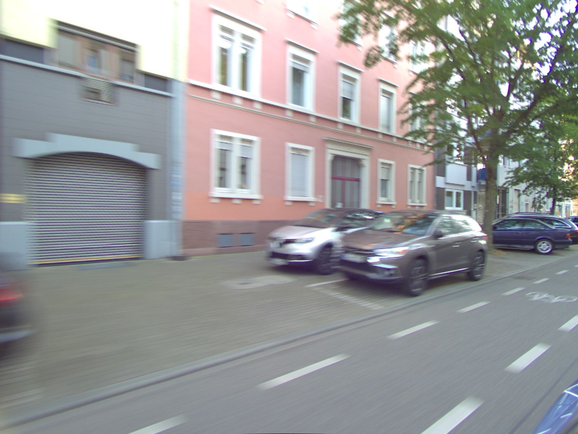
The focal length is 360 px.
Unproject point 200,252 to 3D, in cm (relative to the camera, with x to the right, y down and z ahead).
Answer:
(-271, 103, 1094)

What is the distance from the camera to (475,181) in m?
23.7

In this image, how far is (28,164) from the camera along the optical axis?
1003cm

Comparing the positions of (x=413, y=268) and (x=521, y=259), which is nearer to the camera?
(x=413, y=268)

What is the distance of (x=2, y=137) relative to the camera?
25.9 ft

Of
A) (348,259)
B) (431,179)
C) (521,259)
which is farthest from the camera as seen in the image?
(431,179)

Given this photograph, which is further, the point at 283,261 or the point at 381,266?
the point at 283,261

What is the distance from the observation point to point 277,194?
42.5ft

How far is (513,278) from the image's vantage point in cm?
885

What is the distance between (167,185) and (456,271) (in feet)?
25.8

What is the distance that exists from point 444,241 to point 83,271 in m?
7.89

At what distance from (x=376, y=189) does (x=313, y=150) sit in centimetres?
430

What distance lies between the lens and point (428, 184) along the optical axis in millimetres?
19984

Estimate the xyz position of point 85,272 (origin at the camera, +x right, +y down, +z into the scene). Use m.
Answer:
(-4.51, 1.18, 7.92)

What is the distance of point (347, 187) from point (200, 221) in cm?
857

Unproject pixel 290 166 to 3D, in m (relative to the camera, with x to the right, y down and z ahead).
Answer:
(0.04, -1.79, 13.27)

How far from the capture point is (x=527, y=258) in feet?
40.9

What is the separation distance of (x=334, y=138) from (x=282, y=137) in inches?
104

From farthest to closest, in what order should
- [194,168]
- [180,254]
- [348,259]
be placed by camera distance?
[194,168] → [180,254] → [348,259]

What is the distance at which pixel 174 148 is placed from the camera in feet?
34.2

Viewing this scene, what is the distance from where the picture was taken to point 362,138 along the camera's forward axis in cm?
1605

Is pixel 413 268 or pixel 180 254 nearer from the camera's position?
pixel 413 268

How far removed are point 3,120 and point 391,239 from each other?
8.69m
